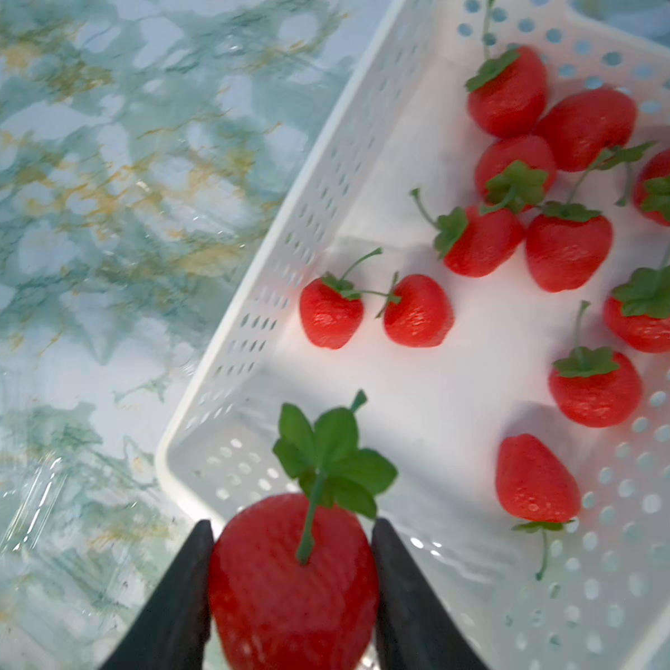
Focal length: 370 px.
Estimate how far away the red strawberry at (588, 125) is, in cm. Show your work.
Physical size ≈ 3.1 cm
Opposite edges: (570, 95), (603, 149)
Size in the image = √((603 - 570)² + (149 - 95)²) = 63 px
Depth = focal length × physical size / size in the image = 370 × 3.1 / 63 = 18.2 cm
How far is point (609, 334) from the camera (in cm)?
21.4
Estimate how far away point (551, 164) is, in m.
0.197
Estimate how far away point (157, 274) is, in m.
0.279
